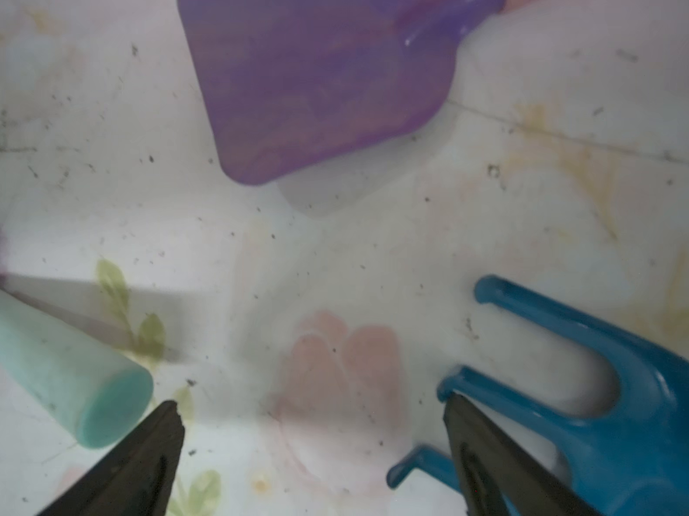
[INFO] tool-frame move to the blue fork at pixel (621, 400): Right: 100 mm, then up: 4 mm, then forward: 2 mm.
